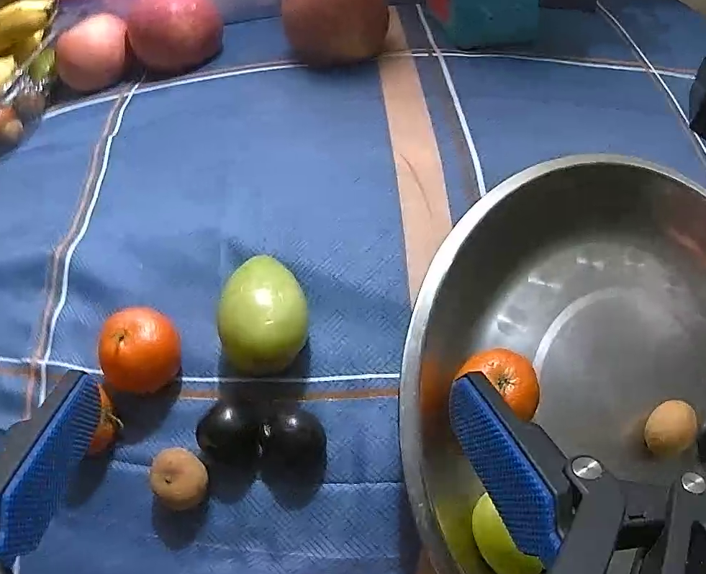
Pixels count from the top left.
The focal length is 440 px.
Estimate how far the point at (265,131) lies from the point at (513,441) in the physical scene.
About 227mm apart.
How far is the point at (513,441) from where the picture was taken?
I'd say 90mm.
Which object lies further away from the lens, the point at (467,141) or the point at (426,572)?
Looks like the point at (467,141).
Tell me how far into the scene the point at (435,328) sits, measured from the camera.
The point at (435,328) sits about 170mm away.
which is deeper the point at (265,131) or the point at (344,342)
The point at (265,131) sits farther back.
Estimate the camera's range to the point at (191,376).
Around 192mm.
